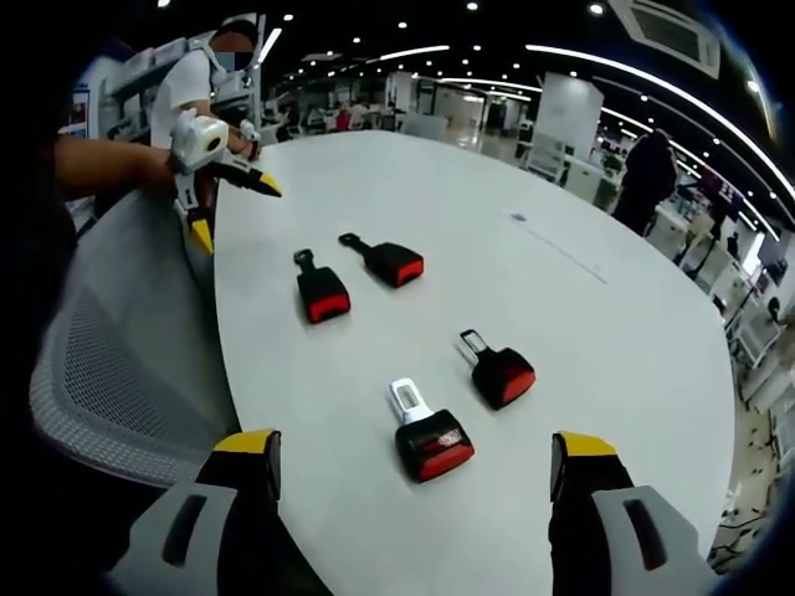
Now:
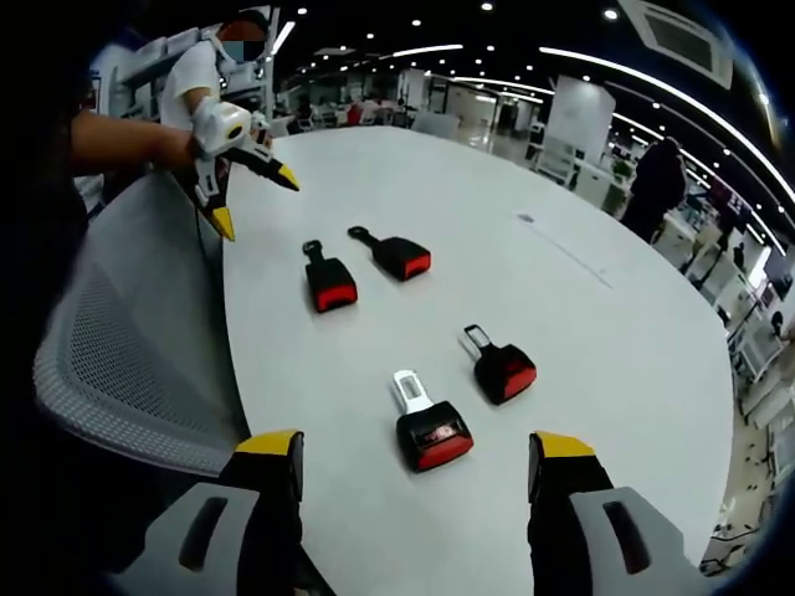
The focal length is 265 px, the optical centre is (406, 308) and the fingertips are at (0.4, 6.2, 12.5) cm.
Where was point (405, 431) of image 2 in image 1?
[404, 441]
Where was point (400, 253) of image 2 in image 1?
[392, 259]
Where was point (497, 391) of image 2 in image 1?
[496, 397]
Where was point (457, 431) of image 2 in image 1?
[457, 440]
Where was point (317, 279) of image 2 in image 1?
[309, 290]
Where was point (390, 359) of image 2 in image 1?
[386, 368]
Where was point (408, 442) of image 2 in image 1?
[407, 453]
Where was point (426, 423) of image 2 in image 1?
[425, 433]
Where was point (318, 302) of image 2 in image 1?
[311, 313]
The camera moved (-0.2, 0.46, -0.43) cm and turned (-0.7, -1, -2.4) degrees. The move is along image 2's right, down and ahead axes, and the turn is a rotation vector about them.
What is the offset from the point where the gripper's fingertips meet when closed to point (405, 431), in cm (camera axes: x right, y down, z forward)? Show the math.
In image 1: (404, 441)
Lens distortion: small
Corrected for the turn = (404, 441) rotated by (0.7, 1, 2.4) degrees = (403, 437)
Disparity in y = 437 − 431 = 6 px, too small to triangulate
Depth ≈ 18.6 cm
Right of the camera ≈ 0.0 cm
Down from the camera ≈ 9.4 cm
Offset = (right, down, depth) − fingertips = (0.0, 9.4, 18.6) − (0.4, 6.2, 12.5) = (-0.4, 3.2, 6.1) cm
Is that point where the fingertips would close? no
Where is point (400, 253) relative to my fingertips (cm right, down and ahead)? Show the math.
In image 1: (392, 259)
Lens distortion: small
Corrected for the turn = (392, 259) rotated by (0.7, 1, 2.4) degrees = (399, 255)
Disparity in y = 255 − 253 = 2 px, too small to triangulate
Depth ≈ 33.7 cm
Right of the camera = (x − centre x) × depth ÷ focal length = (400 − 406) × 33.7 ÷ 265 = -0.8 cm
Down from the camera = (y − centre y) × depth ÷ focal length = (253 − 308) × 33.7 ÷ 265 = -7.0 cm
Offset = (right, down, depth) − fingertips = (-0.8, -7.0, 33.7) − (0.4, 6.2, 12.5) = (-1.2, -13.2, 21.2) cm
Is that point where the fingertips would close? no
